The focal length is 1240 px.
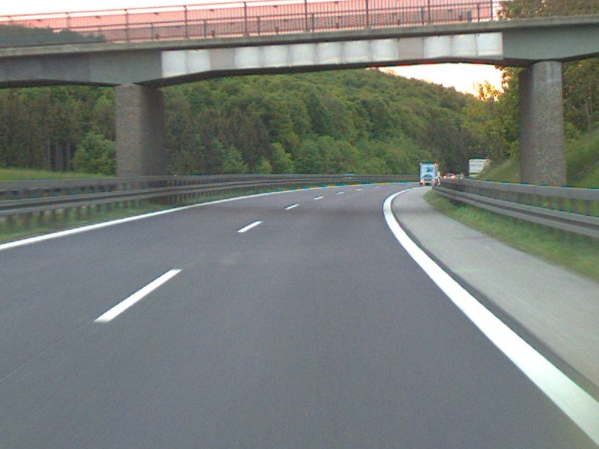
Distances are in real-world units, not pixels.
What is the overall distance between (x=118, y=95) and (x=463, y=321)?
1375 inches

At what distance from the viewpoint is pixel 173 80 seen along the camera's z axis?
47899 mm

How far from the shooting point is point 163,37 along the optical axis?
4609cm

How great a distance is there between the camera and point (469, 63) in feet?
161

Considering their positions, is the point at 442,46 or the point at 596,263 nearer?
the point at 596,263

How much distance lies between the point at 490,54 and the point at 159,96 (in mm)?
13869

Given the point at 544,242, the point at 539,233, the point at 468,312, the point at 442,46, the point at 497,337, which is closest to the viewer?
the point at 497,337

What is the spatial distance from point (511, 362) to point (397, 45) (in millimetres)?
35705

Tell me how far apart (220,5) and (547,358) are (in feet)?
120

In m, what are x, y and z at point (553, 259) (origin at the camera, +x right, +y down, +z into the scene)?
(4.38, 0.57, 21.35)

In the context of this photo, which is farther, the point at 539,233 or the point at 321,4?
the point at 321,4

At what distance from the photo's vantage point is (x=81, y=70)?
154ft

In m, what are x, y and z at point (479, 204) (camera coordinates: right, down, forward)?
(5.44, -0.57, 37.43)

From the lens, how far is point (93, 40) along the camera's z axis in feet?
152

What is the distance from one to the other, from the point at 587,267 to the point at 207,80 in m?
33.6

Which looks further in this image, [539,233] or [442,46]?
[442,46]

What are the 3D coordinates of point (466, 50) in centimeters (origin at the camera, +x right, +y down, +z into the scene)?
(606, -604, 4472)

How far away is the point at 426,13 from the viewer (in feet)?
146

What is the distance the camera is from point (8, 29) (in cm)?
4688

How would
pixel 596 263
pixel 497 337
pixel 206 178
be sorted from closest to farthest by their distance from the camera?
pixel 497 337
pixel 596 263
pixel 206 178

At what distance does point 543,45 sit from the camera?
145 ft

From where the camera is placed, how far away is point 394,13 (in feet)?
147

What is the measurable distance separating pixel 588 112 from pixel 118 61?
29.9m
